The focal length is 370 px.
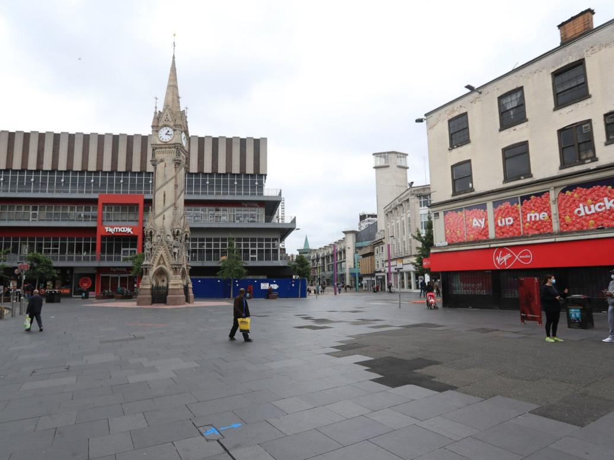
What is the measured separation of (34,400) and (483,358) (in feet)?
27.1

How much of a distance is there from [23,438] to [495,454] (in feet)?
17.0

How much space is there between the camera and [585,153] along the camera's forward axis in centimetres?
1741

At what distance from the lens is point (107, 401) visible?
5567 mm

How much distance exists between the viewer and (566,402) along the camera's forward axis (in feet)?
17.3

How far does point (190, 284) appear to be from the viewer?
31362mm

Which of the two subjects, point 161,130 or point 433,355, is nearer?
point 433,355

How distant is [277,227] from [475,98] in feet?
109

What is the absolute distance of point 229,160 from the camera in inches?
2126

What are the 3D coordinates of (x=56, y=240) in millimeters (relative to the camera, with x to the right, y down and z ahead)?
(-33868, 1395, 49150)

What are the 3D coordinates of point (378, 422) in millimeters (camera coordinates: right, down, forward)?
(876, 2388, 4684)

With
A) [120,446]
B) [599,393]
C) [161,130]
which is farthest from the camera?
[161,130]

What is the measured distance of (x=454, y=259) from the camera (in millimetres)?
22333

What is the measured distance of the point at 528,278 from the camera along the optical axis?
13.6 meters

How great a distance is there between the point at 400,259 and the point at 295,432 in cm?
5566

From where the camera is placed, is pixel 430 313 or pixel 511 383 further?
pixel 430 313

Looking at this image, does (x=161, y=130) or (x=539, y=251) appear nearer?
(x=539, y=251)

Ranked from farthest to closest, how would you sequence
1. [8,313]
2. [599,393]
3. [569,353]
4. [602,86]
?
[8,313] → [602,86] → [569,353] → [599,393]

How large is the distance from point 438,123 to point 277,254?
31.7m

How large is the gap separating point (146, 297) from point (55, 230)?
30.1 meters

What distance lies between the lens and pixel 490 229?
68.5 feet

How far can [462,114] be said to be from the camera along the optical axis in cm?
2294

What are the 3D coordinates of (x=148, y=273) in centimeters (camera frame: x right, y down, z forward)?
(-1274, 349, 2954)
